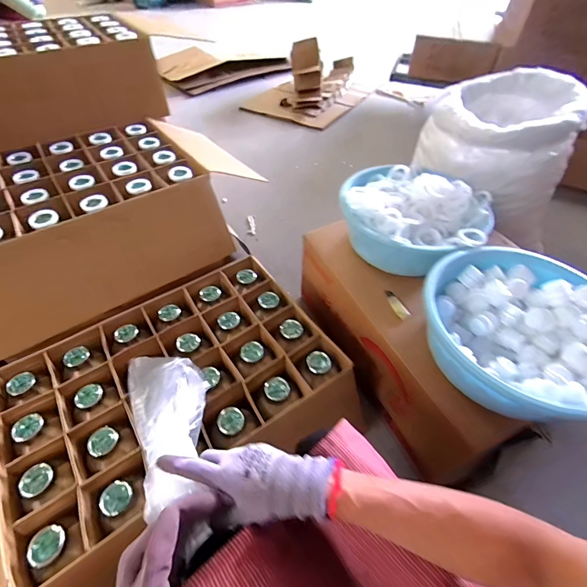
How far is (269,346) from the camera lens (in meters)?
0.83

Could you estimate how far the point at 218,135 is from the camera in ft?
7.67

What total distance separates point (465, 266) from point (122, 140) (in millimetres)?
1060

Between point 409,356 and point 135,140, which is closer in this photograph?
point 409,356

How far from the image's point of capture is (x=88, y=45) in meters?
1.02

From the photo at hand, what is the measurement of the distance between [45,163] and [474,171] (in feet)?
4.55

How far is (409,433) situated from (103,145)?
1194 millimetres

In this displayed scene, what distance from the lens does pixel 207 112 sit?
7.551ft

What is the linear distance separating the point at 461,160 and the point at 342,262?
63.2 centimetres

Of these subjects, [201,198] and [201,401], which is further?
[201,198]

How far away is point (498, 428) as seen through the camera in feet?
1.96

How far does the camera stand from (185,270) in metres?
0.93

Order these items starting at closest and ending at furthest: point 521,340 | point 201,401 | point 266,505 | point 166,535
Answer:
point 166,535, point 266,505, point 201,401, point 521,340

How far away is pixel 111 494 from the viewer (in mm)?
560

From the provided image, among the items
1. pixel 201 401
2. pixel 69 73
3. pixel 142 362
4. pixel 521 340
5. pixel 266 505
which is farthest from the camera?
pixel 69 73

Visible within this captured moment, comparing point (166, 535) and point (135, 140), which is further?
point (135, 140)

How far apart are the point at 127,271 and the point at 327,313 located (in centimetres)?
55.6

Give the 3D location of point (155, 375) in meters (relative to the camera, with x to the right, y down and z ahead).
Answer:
(-0.153, 0.091, 0.373)

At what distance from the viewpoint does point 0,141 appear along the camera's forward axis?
1010 mm

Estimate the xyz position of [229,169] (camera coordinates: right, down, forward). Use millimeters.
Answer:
(-208, -402, 1089)

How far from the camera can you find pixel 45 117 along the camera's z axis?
1054mm

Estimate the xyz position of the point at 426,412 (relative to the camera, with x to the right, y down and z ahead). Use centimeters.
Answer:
(28.3, 25.2, 71.2)

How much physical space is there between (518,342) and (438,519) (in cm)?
49.3
